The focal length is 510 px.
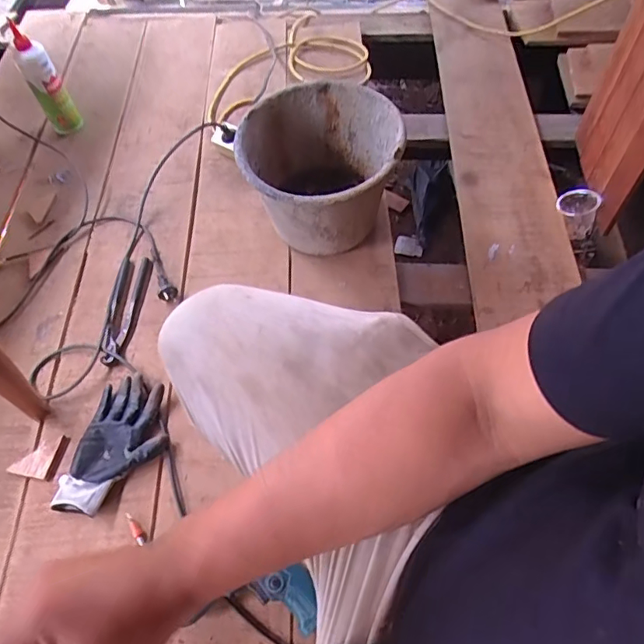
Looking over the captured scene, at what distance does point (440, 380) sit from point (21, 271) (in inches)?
35.40

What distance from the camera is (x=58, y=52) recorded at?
4.490 ft

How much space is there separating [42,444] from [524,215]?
900 millimetres

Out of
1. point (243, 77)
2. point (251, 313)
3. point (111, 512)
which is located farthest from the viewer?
point (243, 77)

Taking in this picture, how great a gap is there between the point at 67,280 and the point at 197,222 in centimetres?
26.6

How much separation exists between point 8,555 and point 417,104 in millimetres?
2063

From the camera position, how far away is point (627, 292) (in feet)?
0.763

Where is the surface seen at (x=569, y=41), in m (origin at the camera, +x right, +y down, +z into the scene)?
(0.537, -0.608, 1.098)

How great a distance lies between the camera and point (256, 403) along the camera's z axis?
42.1 cm

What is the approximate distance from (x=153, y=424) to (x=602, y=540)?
676mm

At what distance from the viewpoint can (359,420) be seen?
1.055 feet

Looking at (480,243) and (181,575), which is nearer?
(181,575)

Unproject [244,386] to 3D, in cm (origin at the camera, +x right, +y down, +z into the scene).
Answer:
(-6.5, 5.4, 42.6)

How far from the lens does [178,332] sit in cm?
45.5

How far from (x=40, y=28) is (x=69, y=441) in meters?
1.244

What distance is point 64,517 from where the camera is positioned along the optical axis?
0.719 meters

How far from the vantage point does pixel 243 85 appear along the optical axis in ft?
3.999

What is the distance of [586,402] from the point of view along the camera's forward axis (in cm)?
24.7

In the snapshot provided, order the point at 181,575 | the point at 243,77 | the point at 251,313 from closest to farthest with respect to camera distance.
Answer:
the point at 181,575
the point at 251,313
the point at 243,77

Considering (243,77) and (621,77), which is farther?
(243,77)

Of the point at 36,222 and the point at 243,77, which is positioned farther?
the point at 243,77

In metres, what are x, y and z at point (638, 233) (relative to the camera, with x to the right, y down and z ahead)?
(0.536, -0.150, 0.858)

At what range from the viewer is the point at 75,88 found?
4.245 feet
